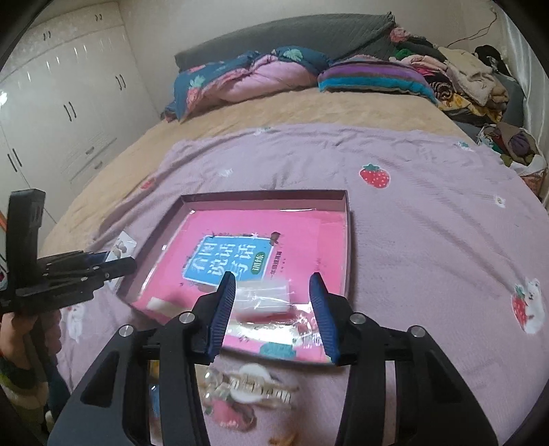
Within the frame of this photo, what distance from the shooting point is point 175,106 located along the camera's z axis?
1.116 m

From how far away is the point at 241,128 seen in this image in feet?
2.266

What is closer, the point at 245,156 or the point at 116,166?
the point at 245,156

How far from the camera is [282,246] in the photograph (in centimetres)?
28.2

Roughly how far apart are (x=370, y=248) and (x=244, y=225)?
0.190 metres

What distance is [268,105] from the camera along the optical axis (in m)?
0.874

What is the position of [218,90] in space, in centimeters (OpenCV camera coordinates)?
(-31.1, -78.2, 100.6)

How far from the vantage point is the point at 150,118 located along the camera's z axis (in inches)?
84.98

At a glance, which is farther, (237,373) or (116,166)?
(116,166)

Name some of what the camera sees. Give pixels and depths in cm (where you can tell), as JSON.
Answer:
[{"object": "clear packet", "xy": [264, 297]}, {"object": "wardrobe", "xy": [69, 103]}, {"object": "pearl hair clip", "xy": [261, 388], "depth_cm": 14.2}]

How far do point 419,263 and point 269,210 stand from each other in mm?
237

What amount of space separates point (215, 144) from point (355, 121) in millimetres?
426

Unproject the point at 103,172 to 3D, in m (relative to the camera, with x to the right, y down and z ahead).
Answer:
(-1.049, -0.330, 0.962)

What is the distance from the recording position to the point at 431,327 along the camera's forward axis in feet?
0.507

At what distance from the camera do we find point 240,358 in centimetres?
18.9

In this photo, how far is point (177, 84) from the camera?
1045mm

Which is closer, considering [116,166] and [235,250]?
[235,250]

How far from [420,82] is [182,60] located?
2175mm
